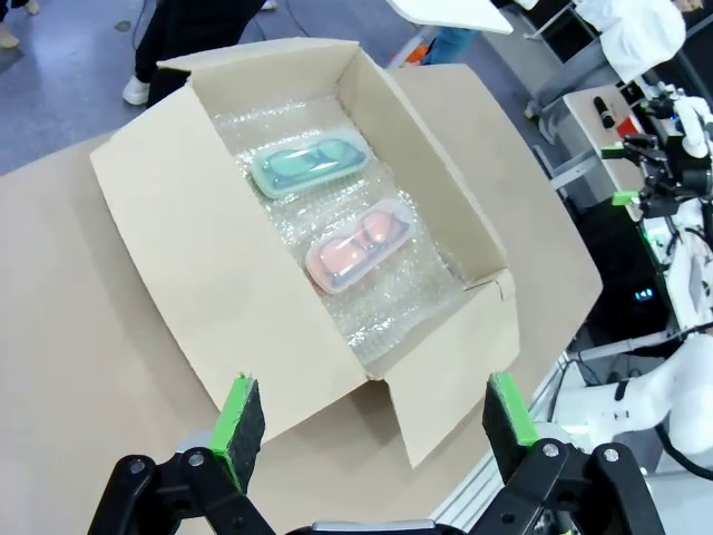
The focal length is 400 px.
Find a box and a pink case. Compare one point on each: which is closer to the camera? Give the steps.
Box: at (226, 289), depth ≈ 34.0 cm
Pink case: at (342, 256), depth ≈ 47.4 cm
Compare the depths: 34.0 < 47.4
Closer: box
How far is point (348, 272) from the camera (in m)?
0.471
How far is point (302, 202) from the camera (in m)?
0.479
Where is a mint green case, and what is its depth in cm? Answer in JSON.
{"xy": [298, 166], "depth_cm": 46.6}
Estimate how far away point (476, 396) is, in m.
0.460
